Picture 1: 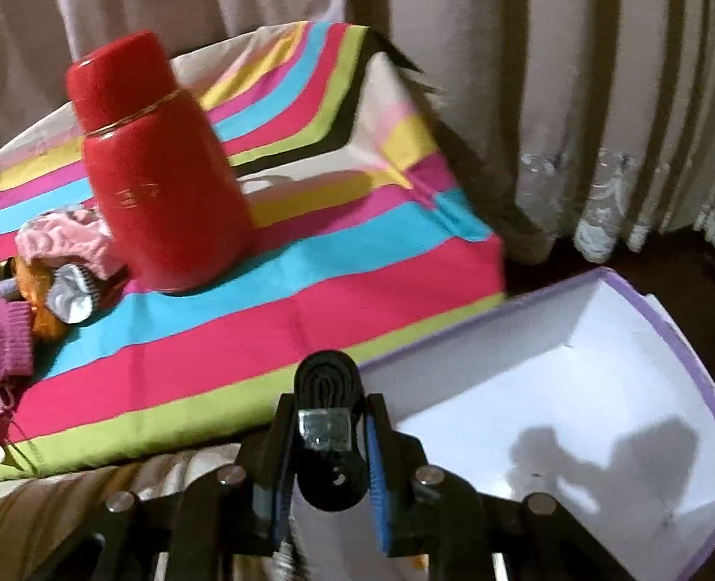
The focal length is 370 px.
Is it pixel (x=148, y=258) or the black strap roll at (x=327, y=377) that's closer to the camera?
the black strap roll at (x=327, y=377)

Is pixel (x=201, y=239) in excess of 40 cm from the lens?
no

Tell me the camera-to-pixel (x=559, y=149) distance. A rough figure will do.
71 cm

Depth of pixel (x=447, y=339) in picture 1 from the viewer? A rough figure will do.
26 cm

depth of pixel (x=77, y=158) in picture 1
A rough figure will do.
53 cm

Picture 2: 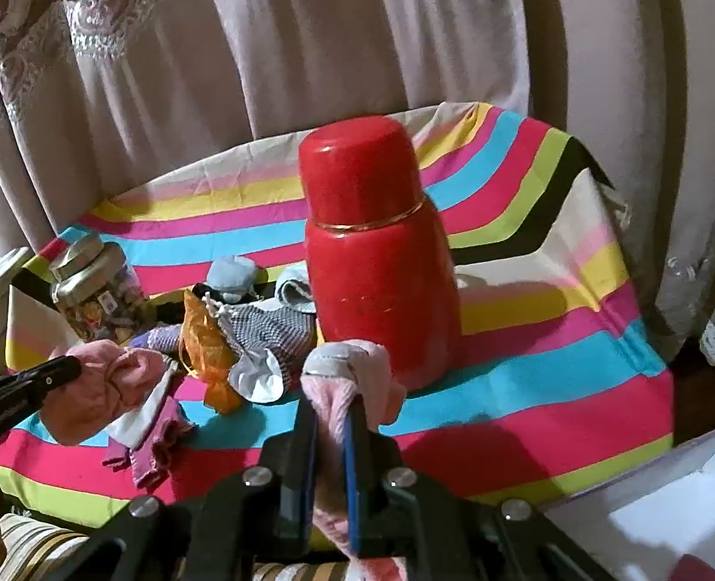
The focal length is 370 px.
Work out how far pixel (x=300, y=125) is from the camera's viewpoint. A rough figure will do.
63 cm

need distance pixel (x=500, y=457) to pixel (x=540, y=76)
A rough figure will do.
60 cm

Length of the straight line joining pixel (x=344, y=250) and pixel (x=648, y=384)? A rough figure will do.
31 cm

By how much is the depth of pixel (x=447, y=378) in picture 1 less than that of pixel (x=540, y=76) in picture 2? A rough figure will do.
21 cm

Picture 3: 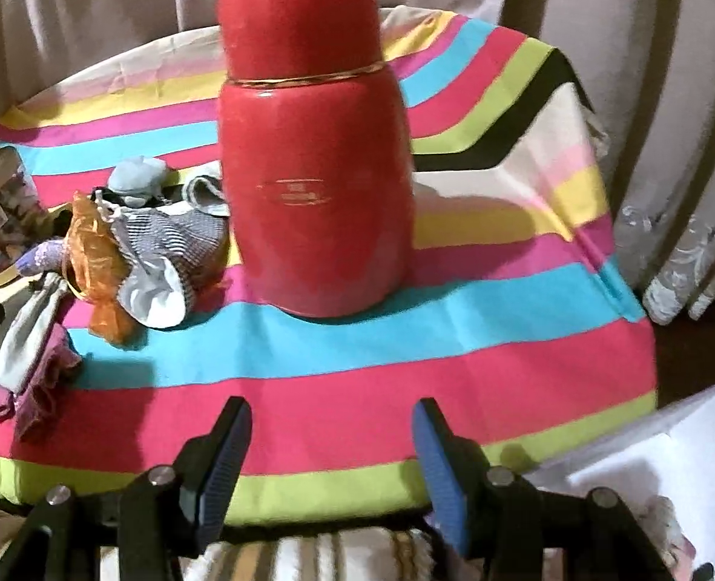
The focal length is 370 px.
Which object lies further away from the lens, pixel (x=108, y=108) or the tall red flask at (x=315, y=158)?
pixel (x=108, y=108)

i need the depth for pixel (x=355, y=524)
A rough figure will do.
19 cm

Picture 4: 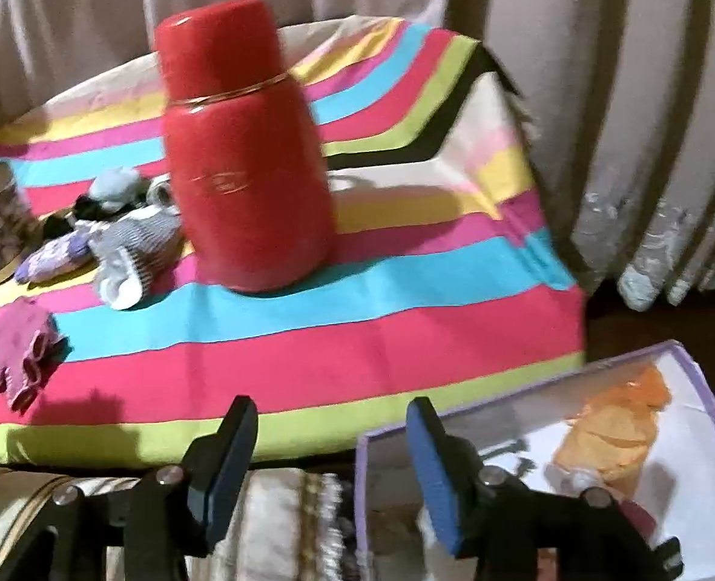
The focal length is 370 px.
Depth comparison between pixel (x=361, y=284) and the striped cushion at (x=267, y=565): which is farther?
pixel (x=361, y=284)

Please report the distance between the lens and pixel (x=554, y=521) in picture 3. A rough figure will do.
6 cm

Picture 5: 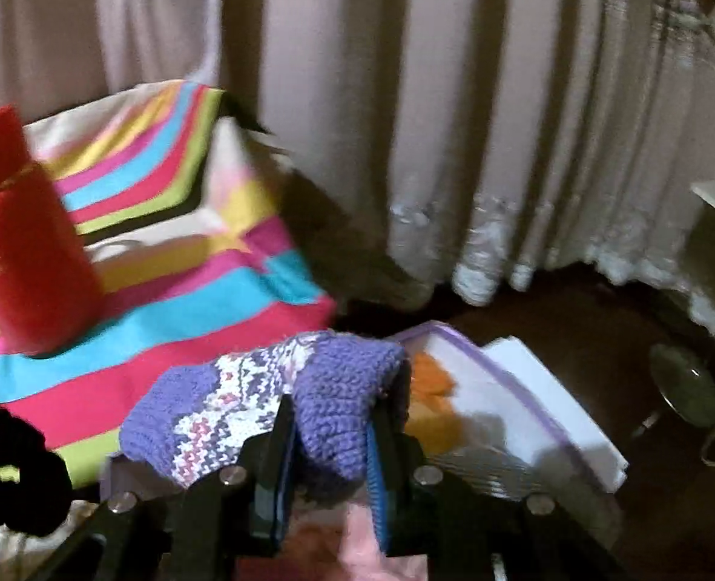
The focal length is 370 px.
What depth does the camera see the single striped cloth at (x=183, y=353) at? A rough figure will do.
29 cm

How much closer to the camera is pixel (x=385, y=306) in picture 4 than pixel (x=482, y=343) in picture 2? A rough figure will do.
7 cm

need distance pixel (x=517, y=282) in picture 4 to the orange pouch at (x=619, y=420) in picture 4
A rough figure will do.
17 cm

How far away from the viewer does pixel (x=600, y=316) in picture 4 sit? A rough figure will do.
98 cm

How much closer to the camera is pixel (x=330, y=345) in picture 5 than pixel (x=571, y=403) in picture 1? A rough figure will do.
19 cm

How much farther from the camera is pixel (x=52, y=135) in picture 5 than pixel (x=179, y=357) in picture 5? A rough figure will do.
18 cm

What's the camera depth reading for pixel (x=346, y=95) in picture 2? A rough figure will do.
60 cm

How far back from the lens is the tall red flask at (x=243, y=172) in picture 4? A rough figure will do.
23 cm

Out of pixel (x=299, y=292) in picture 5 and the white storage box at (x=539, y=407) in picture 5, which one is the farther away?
pixel (x=299, y=292) in picture 5

